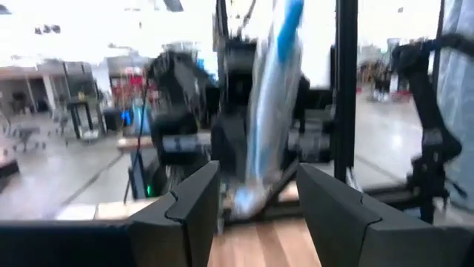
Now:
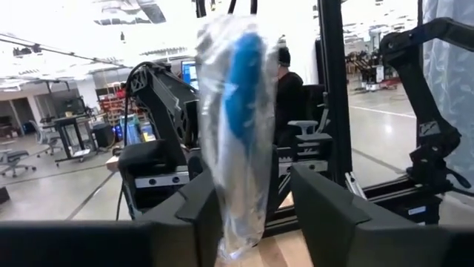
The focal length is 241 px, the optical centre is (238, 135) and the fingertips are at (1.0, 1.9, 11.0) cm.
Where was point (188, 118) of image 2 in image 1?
[206, 100]
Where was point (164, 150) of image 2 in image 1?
[189, 119]
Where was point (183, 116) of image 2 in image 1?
[202, 99]
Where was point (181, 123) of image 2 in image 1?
[199, 104]
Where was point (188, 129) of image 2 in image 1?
[205, 110]
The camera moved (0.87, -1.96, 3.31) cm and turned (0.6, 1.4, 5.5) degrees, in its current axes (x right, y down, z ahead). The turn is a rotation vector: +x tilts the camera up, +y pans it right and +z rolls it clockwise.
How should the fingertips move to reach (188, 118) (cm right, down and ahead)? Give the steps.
Match in image 1: (206, 100)
Lens distortion: small
Without the rotation = (206, 100) rotated by (-0.6, -1.4, -5.5) degrees = (197, 106)
Shift in y = 106 - 118 = -12 px
Pixels from centre = 106 - 135 = -29 px
Depth = (focal length * move down - pixels from centre * move ahead) / shift = (241 * (-1.96) - (-29) * 3.31) / (-12) = (-472.36 - (-95.99)) / (-12) = -376.37 / (-12) = 31.4 cm
Right of the camera = (x - centre x) * depth / focal length = (188 - 238) * 31.4 / 241 = -6.5 cm
Down from the camera = (y - centre y) * depth / focal length = (118 - 135) * 31.4 / 241 = -2.2 cm
Offset = (right, down, depth) - fingertips = (-6.5, -2.2, 31.4) - (1.0, 1.9, 11.0) = (-7.5, -4.1, 20.4) cm
Between the fingers? no
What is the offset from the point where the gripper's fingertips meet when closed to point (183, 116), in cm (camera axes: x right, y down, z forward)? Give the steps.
Match in image 1: (202, 99)
Lens distortion: small
Without the rotation = (202, 99) rotated by (-0.6, -1.4, -5.5) degrees = (193, 105)
Shift in y = 105 - 116 = -11 px
Pixels from centre = 105 - 135 = -30 px
Depth = (focal length * move down - pixels from centre * move ahead) / shift = (241 * (-1.96) - (-30) * 3.31) / (-11) = (-472.36 - (-99.3)) / (-11) = -373.06 / (-11) = 33.9 cm
Right of the camera = (x - centre x) * depth / focal length = (183 - 238) * 33.9 / 241 = -7.7 cm
Down from the camera = (y - centre y) * depth / focal length = (116 - 135) * 33.9 / 241 = -2.7 cm
Offset = (right, down, depth) - fingertips = (-7.7, -2.7, 33.9) - (1.0, 1.9, 11.0) = (-8.7, -4.6, 22.9) cm
Between the fingers? no
